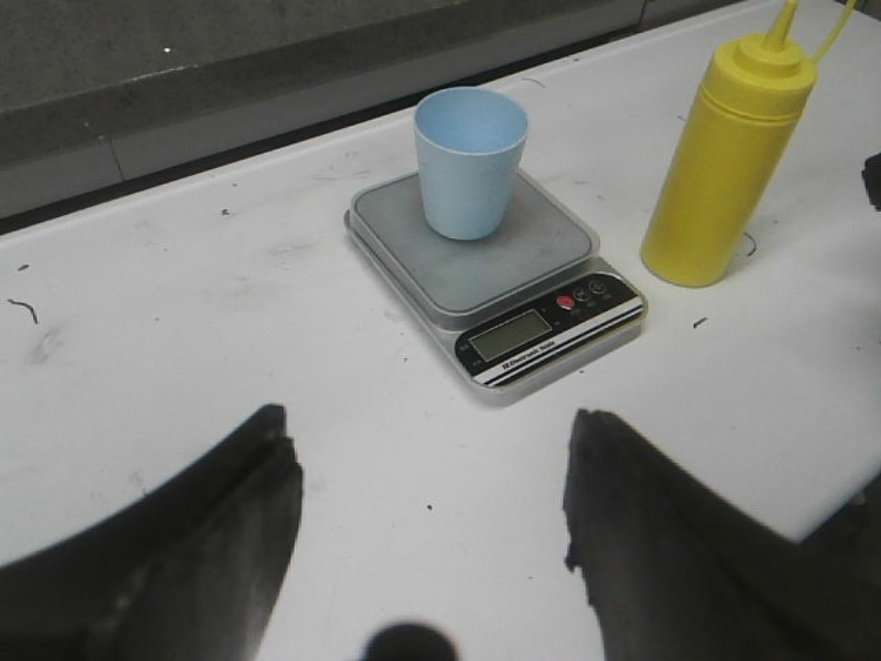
Horizontally in the photo, is the path from the bottle to the cup to the right or to the left?
Left
Across the image, toward the bottle, which way does the scale at (521, 303) need to go? Left or right?
Right
Hey, if I want the gripper to keep clear of the bottle, should it head down or up in the picture?
Down
Can you tell me whether moving the gripper 0.9 m forward would bring its fingertips beyond the cup? Answer yes or no.
Yes
If the scale at (521, 303) were slid to the bottle, which way would it move in the image, down or up?
Up
